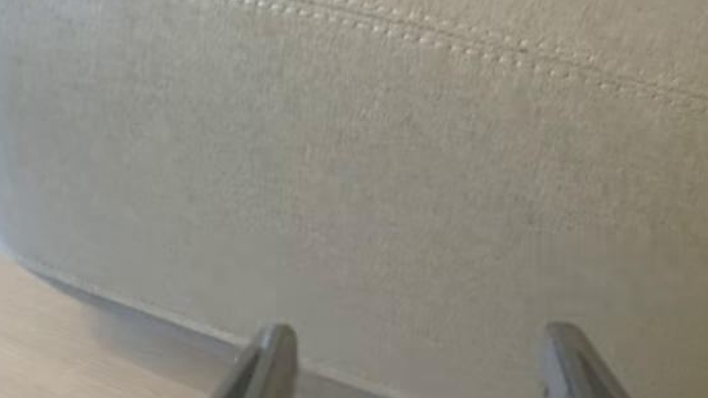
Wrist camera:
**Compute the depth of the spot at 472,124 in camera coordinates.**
25.3 centimeters

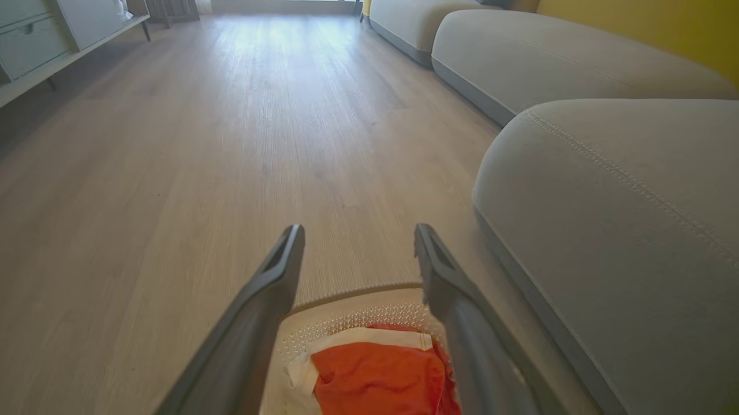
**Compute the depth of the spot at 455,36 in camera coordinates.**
130.0 centimeters

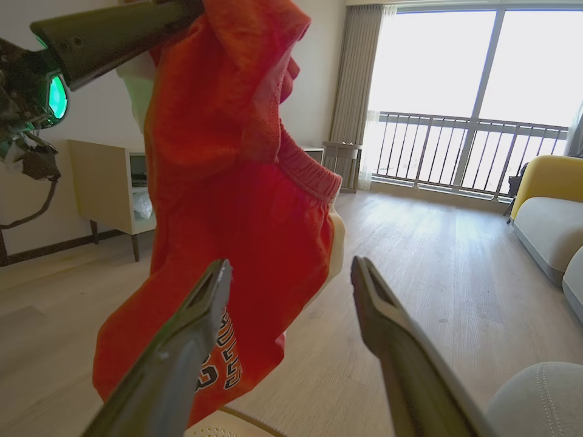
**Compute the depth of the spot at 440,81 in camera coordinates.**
313.0 centimeters

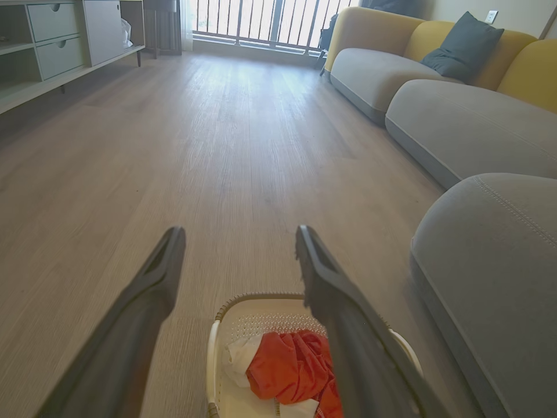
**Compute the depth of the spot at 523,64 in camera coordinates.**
147.9 centimeters

